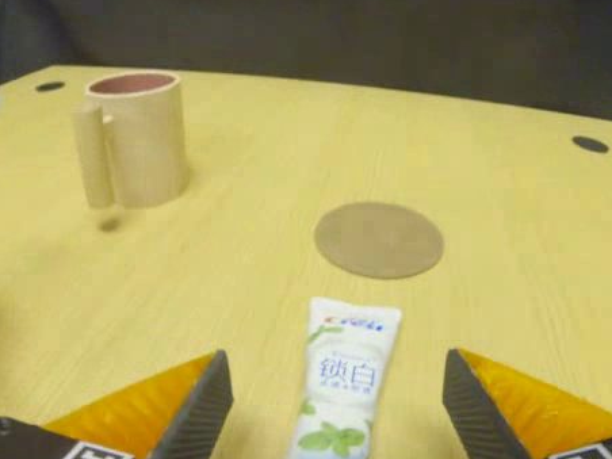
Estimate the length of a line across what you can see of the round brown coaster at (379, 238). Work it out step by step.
Physical span: about 8.8 cm
Edges: (315, 231), (443, 250)
Span in the image = sqrt((443 - 315)^2 + (250 - 231)^2) = 129 px
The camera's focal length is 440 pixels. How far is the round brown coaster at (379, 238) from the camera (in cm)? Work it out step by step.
Depth = focal length * physical span / span in the image = 440 * 8.8 / 129 = 30.0 cm
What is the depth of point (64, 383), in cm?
14.9
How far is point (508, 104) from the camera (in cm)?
61.7
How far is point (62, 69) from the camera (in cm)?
65.0
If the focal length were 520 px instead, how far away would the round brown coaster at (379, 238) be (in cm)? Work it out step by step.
Depth = focal length * physical span / span in the image = 520 * 8.8 / 129 = 35.5 cm
